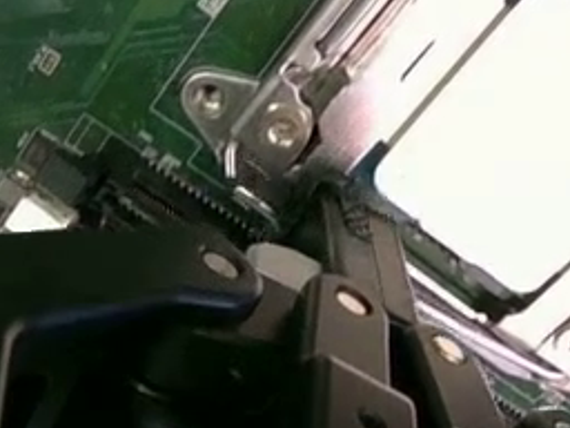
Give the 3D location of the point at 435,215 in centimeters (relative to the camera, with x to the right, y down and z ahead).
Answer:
(2.6, 0.0, 15.3)

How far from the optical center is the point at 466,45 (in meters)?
0.142

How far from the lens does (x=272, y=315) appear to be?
0.118m

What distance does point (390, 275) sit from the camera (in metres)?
0.137

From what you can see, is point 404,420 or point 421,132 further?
point 421,132

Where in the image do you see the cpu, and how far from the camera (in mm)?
(537, 137), 147 mm

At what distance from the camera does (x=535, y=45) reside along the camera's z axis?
0.140 m

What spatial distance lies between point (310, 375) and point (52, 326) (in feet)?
0.094

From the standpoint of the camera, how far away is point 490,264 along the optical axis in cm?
15.7

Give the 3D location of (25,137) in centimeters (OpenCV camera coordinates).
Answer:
(-4.6, -1.3, 15.8)

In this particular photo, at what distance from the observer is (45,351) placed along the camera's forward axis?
3.59 inches

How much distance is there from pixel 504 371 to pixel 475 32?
0.232 feet

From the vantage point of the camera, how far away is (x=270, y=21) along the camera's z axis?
148mm

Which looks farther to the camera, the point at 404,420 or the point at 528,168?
the point at 528,168

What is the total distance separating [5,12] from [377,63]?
62 mm

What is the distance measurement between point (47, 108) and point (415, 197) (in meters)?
0.066

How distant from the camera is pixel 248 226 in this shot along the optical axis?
0.536ft

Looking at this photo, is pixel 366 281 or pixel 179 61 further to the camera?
pixel 179 61
